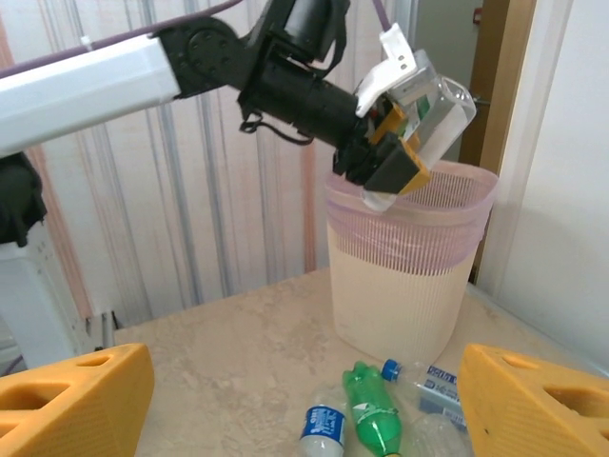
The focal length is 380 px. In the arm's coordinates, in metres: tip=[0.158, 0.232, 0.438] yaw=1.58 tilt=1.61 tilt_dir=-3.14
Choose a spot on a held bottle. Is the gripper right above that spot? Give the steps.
Held bottle: pixel (437, 107)
Going straight down, the gripper lands: below the image
Offset right in the image ≈ 0.127 m
Offset up in the image ≈ 0.306 m
Image right, in the arm's axes = (cos(yaw), sin(yaw)) = (cos(1.58), sin(1.58)) = (-0.009, 1.000)
Image up, in the arm's axes = (-sin(yaw), cos(yaw)) = (-1.000, -0.009)
Move = offset right × image right + offset up × image up = 0.127 × (-0.009, 1.000) + 0.306 × (-1.000, -0.009) = (-0.307, 0.124) m
New position = tip + move = (0.158, 0.232) + (-0.307, 0.124) = (-0.149, 0.356) m
Length of the move = √((-0.307)² + 0.124²) = 0.331 m
Lined up (within 0.02 m)? 0.331 ≥ 0.02, so no
